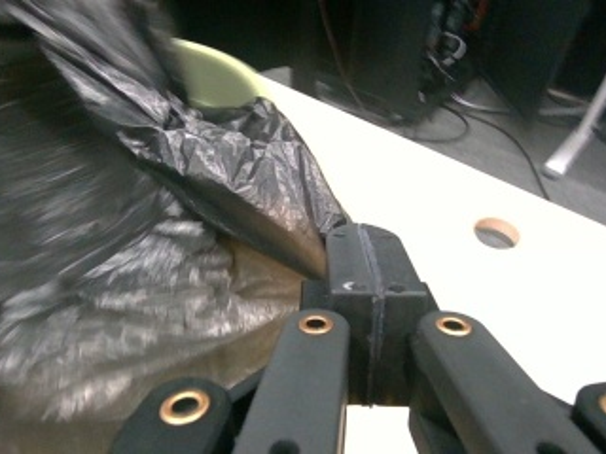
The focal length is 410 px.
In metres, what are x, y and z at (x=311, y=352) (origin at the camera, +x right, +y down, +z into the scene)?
(0.001, 0.019, 0.063)

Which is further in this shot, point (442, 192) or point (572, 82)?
point (572, 82)

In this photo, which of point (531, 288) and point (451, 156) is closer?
point (531, 288)

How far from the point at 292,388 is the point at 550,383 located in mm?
316

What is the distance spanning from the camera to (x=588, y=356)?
31.0 cm

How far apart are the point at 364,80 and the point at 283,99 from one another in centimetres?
120.7

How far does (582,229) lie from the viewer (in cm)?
40.8

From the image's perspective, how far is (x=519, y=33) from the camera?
5.336 feet

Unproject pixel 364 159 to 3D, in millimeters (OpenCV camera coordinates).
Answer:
(74, -81, 493)

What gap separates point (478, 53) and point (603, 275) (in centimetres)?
184.7

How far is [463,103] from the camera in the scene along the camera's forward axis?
6.257 ft

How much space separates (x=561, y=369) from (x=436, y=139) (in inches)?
61.57

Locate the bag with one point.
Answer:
(106, 235)

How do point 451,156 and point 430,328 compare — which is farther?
point 451,156

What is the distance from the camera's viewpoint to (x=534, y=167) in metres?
1.60

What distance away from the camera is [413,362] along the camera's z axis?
7.3 centimetres

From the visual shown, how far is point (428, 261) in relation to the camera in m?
0.38

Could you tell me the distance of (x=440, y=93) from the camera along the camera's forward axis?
181.8 centimetres
